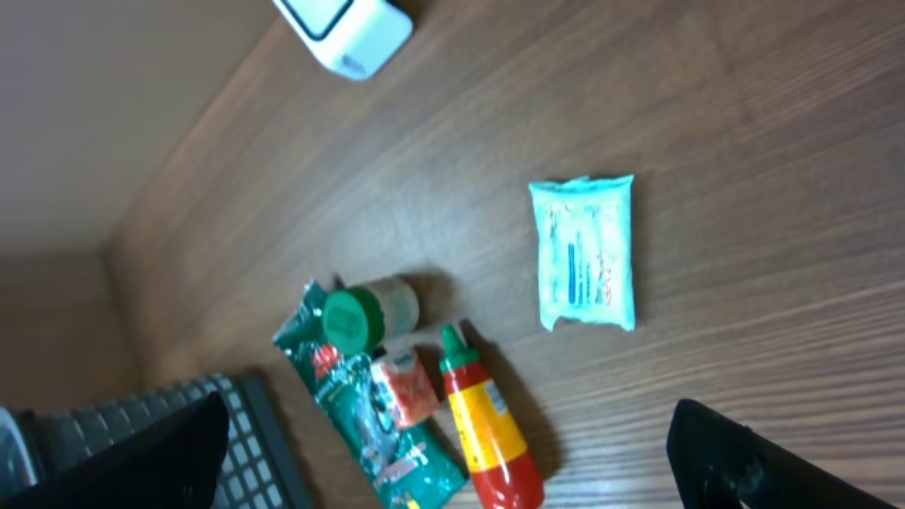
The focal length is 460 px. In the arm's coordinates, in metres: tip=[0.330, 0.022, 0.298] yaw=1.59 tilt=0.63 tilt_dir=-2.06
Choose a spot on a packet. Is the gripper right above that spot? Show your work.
Packet: pixel (583, 207)
Spot straight below the gripper: (664, 252)
Gap right in the image ≈ -0.057 m
Gap up in the image ≈ 0.033 m
Image right, in the arm's axes = (cos(yaw), sin(yaw)) = (cos(1.59), sin(1.59)) = (-0.019, 1.000)
Image up, in the arm's axes = (-sin(yaw), cos(yaw)) = (-1.000, -0.019)
Move = gap right × image right + gap up × image up = -0.057 × (-0.019, 1.000) + 0.033 × (-1.000, -0.019) = (-0.032, -0.058) m
Goal = tip + move = (0.330, 0.022) + (-0.032, -0.058) = (0.298, -0.036) m
Distance to move = √((-0.032)² + (-0.058)²) = 0.066 m
Lined up (within 0.02 m)? 0.066 ≥ 0.02, so no
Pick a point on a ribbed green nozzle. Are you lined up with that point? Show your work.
Ribbed green nozzle: pixel (460, 355)
Spot straight below the gripper: (664, 252)
Gap right in the image ≈ -0.167 m
Gap up in the image ≈ -0.109 m
Image right, in the arm's axes = (cos(yaw), sin(yaw)) = (cos(1.59), sin(1.59)) = (-0.019, 1.000)
Image up, in the arm's axes = (-sin(yaw), cos(yaw)) = (-1.000, -0.019)
Move = gap right × image right + gap up × image up = -0.167 × (-0.019, 1.000) + (-0.109) × (-1.000, -0.019) = (0.112, -0.165) m
Goal = tip + move = (0.330, 0.022) + (0.112, -0.165) = (0.442, -0.143) m
Distance to move = √(0.112² + (-0.165)²) = 0.199 m
Lined up (within 0.02 m)? 0.199 ≥ 0.02, so no
